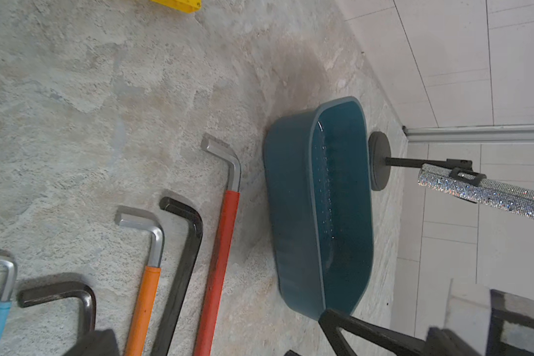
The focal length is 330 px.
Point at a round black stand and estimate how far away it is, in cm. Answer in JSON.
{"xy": [380, 148], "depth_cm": 63.8}
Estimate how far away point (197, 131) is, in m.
0.281
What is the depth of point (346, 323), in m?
0.240
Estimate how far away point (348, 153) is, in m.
0.458
